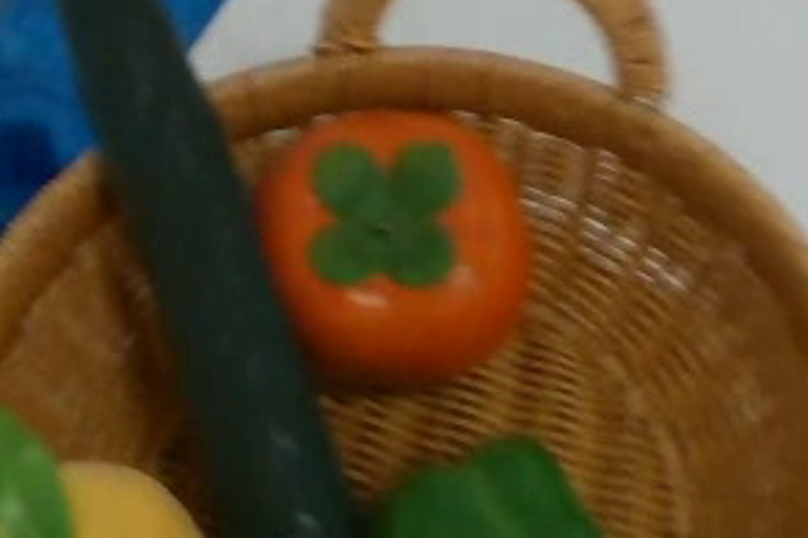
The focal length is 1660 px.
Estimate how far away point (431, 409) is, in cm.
53.8
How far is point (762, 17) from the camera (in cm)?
64.3
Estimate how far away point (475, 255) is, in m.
0.495
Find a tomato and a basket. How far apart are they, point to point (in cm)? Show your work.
Tomato: pixel (390, 213), depth ≈ 49.6 cm
Basket: pixel (685, 365), depth ≈ 53.4 cm
Difference across the image ≈ 10.4 cm
Depth difference = 53.4 − 49.6 = 3.8 cm
Distance = √(difference across the image² + depth difference²) = √(10.4² + 3.8²) = 11.1 cm
